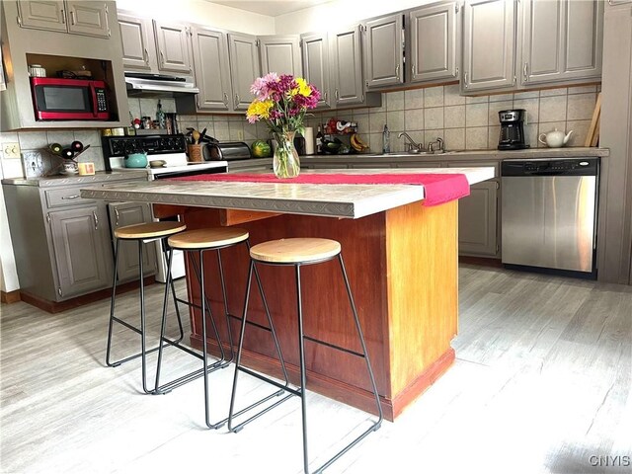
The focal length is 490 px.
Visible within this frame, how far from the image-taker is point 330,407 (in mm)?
2072

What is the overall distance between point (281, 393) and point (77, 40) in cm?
302

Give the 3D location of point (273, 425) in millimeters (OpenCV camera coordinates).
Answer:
(-174, 761, 1971)

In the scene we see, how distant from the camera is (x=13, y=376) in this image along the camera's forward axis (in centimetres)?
253

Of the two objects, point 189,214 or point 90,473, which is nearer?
point 90,473

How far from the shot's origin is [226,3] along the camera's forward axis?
5.08m

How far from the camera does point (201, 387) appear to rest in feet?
7.60

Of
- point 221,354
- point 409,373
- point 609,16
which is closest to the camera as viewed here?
point 409,373

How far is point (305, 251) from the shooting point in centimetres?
169

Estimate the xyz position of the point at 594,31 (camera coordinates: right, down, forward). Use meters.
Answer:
(1.97, -1.45, 3.43)

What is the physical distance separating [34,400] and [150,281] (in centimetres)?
182

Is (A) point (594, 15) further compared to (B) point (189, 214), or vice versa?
(A) point (594, 15)

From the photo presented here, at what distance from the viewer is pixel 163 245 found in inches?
120

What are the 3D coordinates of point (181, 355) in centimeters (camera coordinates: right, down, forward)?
(-75, 65, 270)

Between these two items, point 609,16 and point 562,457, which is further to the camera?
point 609,16

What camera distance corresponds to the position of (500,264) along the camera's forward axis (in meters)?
4.04

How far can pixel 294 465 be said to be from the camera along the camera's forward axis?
1714mm

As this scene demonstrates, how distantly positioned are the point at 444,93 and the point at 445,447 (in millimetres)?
3616

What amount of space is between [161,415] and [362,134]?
3.90 m

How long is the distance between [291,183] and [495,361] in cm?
133

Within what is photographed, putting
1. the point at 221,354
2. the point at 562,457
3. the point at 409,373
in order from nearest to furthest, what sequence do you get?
the point at 562,457
the point at 409,373
the point at 221,354

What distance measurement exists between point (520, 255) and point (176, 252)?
2.77 m

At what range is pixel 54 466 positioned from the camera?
1.79 m
